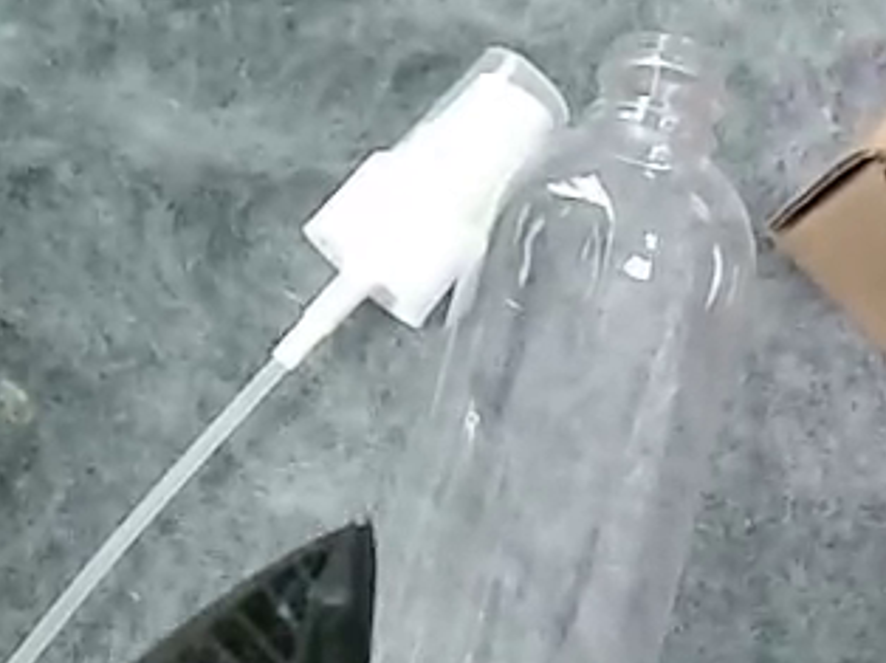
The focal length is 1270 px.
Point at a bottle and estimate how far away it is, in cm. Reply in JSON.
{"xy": [540, 528], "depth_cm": 20.3}
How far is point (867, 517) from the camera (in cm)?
20.4
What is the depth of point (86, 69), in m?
0.209
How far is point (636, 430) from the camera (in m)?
0.205
